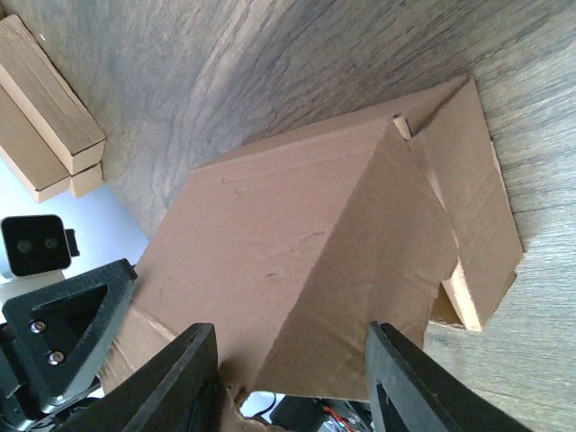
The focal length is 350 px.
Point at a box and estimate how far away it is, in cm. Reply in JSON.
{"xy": [328, 227], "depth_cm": 10.3}
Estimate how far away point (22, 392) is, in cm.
19.3
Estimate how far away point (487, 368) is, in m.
0.230
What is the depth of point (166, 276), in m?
0.172
